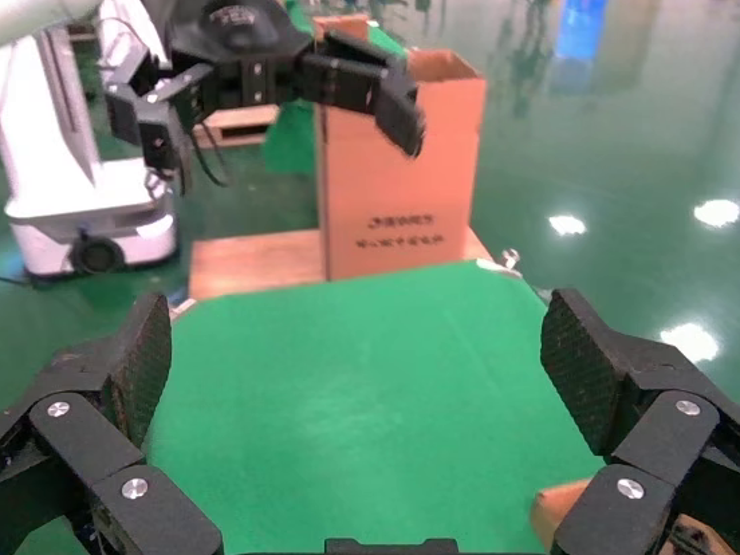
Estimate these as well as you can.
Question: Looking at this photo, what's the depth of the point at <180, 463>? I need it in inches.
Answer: 27

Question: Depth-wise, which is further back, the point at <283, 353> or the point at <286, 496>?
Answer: point at <283, 353>

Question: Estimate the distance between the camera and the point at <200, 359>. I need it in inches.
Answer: 33

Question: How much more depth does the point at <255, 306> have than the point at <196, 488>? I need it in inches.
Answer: 11

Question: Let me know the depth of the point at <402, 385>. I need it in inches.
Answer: 31

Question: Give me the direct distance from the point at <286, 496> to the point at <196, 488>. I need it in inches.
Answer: 4

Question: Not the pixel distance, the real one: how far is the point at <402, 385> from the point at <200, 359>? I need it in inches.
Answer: 11

